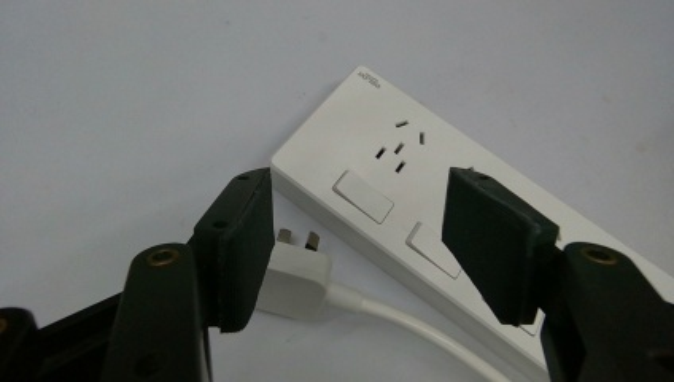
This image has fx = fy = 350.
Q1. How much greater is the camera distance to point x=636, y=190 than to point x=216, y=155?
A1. 40 mm

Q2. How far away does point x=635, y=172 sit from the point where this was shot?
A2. 240 mm

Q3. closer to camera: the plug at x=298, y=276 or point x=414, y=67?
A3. the plug at x=298, y=276

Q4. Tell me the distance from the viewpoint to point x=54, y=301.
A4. 156 mm

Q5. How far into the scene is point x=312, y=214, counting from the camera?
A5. 185 mm

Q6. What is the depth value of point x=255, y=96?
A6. 212 mm

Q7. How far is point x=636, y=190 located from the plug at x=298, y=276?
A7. 243 mm

